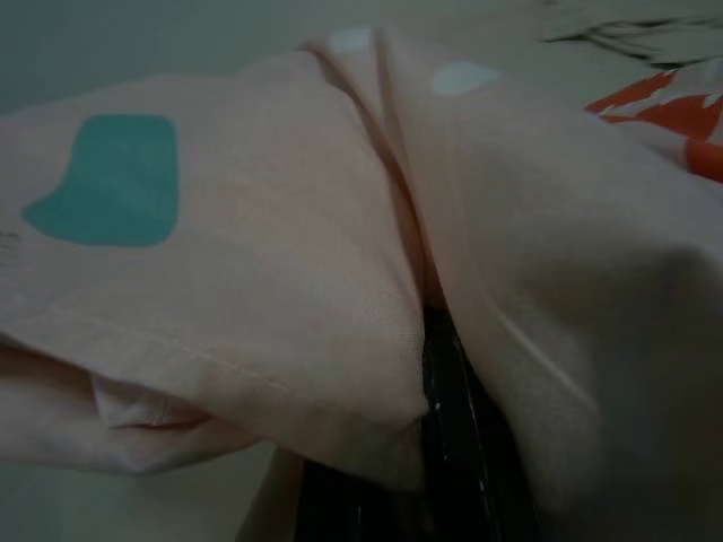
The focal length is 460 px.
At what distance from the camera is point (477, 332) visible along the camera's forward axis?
0.07 meters

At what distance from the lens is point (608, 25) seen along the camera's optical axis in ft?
2.71

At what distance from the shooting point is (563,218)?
0.06 meters

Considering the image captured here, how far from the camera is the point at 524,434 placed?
63mm

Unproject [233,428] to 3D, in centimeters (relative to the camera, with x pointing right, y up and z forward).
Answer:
(-1.9, -2.3, 6.6)

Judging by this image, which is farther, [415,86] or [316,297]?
[415,86]

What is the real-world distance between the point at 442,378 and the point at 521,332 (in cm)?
1.3

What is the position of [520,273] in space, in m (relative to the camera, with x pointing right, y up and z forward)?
(0.022, 0.000, 0.065)

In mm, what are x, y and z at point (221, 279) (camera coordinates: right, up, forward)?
(-19, -1, 62)

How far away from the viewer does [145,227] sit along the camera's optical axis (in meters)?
0.07

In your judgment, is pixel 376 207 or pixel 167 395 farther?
pixel 376 207

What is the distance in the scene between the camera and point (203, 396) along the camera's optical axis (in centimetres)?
5.7

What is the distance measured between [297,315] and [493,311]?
2.9cm

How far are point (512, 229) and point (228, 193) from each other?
0.140 ft

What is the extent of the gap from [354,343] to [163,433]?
32mm

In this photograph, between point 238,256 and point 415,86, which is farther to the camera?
point 415,86

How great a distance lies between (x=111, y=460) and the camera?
0.07 meters

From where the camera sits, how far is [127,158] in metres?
0.07

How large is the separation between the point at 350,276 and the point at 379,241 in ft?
0.04

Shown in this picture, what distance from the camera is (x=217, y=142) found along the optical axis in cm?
7.6
